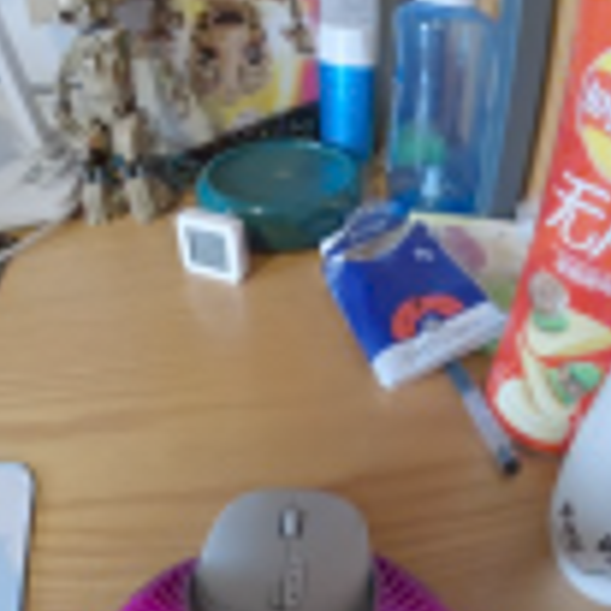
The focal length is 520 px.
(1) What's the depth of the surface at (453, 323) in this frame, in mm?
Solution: 264 mm
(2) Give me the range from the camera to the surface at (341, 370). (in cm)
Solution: 27.5 cm
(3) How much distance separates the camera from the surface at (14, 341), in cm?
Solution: 29.8 cm
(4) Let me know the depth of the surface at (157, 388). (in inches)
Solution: 10.5 in
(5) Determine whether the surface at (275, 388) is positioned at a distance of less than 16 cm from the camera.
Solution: no
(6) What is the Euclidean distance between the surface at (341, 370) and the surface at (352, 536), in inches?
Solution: 5.5 in
